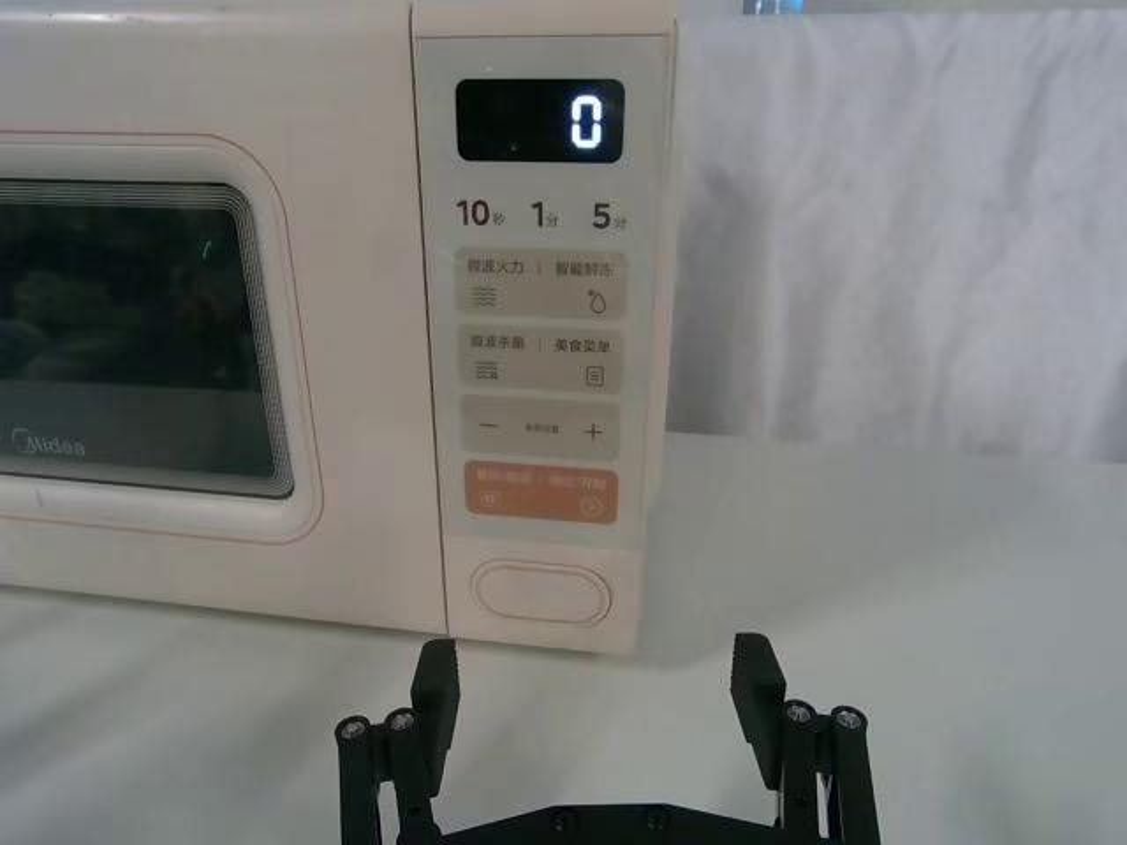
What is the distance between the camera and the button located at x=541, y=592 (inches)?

About 11.1 inches from the camera.

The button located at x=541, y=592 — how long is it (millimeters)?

Maybe 58 millimeters.

